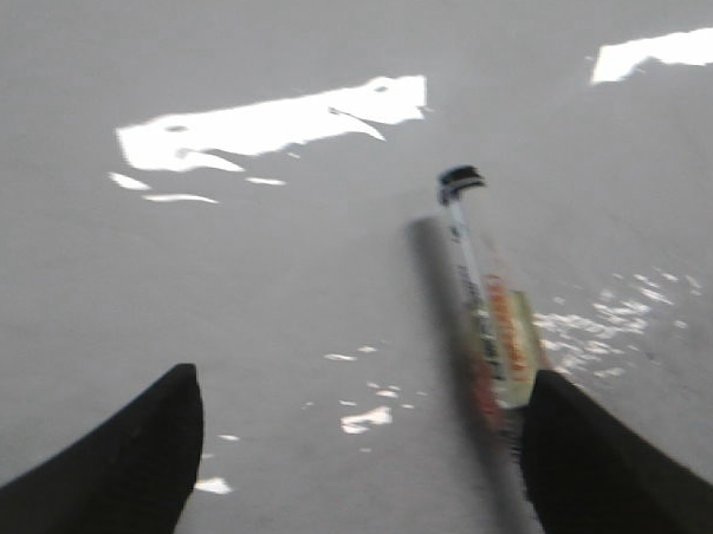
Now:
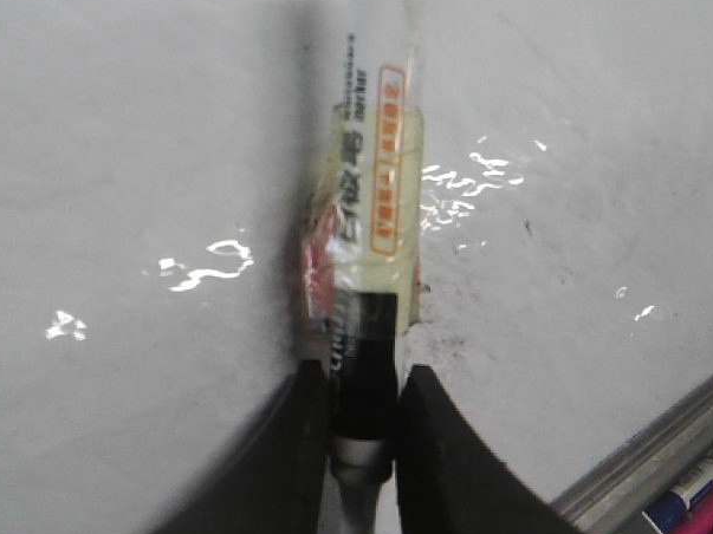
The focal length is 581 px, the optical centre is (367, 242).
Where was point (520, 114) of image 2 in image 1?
[633, 276]
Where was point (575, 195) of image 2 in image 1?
[686, 331]
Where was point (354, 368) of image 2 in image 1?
moved
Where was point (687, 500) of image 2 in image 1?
out of view
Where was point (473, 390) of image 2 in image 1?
hidden
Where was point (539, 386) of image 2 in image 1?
hidden
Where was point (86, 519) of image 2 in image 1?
out of view
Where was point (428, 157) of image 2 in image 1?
[569, 312]
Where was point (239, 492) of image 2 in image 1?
on the gripper
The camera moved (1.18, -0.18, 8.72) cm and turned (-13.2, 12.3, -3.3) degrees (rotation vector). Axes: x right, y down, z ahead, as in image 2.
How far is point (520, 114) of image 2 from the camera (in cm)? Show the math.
In image 1: (633, 276)
Lens distortion: small
With the camera's turn undone = (633, 276) rotated by (13.2, -12.3, 3.3) degrees = (497, 154)
Parallax in y = 154 - 114 = 40 px
Pixels from centre = 154 - 242 = -88 px
Depth = (focal length · move down - pixels from centre · move ahead) / parallax = (581 · (-0.18) - (-88) · 8.72) / 40 = (-104.58 - (-767.36)) / 40 = 662.78 / 40 = 16.6 cm
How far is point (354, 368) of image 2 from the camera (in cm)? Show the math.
In image 1: it moved, so can't triangulate
Depth by eye ≈ 10.1 cm
